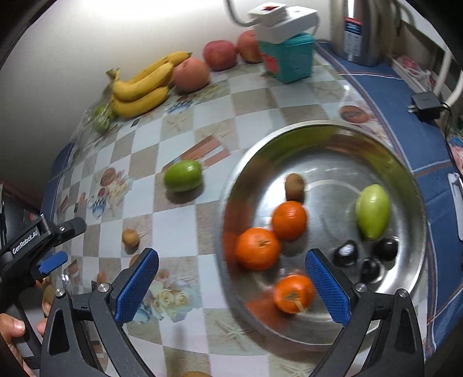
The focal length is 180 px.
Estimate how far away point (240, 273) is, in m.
0.154
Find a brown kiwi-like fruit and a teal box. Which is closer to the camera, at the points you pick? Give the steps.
Brown kiwi-like fruit: at (294, 186), depth ≈ 16.6 cm
Teal box: at (289, 60), depth ≈ 20.1 cm
Comparison: 16.6 < 20.1
Answer: brown kiwi-like fruit
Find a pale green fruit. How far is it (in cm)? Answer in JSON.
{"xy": [372, 210], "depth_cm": 12.5}
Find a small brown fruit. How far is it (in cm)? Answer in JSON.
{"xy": [130, 237], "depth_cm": 20.5}
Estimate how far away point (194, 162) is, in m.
0.200
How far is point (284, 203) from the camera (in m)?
0.159
